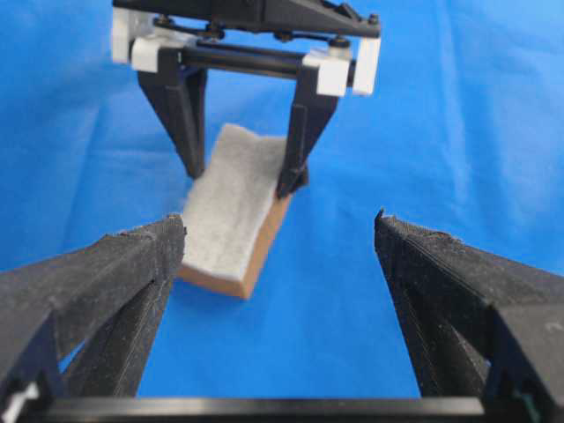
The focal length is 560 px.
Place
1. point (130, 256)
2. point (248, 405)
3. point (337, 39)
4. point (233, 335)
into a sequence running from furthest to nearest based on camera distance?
point (233, 335)
point (337, 39)
point (130, 256)
point (248, 405)

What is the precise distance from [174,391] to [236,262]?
8.3 cm

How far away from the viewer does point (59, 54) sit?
0.44 m

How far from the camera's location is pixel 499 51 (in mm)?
426

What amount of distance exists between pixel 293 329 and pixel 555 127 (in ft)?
0.77

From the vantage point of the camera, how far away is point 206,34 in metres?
0.28

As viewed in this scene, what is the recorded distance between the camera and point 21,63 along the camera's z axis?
17.31 inches

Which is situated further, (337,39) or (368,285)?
(368,285)

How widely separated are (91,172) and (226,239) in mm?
138

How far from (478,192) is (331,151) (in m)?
0.10

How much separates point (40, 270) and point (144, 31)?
0.20m

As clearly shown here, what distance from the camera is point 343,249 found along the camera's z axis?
0.36 metres

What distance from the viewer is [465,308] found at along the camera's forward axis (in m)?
0.10

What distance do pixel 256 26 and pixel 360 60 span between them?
0.05m

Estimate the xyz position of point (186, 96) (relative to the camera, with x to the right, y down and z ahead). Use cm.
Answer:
(-4.5, -5.9, 29.6)

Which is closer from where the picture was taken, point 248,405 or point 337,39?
point 248,405

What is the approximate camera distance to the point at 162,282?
14.8cm

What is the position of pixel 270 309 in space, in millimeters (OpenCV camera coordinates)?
(-1, 61, 338)

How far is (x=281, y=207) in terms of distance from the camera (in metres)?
0.35

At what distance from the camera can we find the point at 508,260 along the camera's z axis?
0.12 m

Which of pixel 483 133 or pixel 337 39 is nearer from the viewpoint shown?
pixel 337 39

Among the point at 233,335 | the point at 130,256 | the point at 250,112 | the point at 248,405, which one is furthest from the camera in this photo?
the point at 250,112

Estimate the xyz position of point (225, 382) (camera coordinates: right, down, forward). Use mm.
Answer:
(-27, 100, 319)
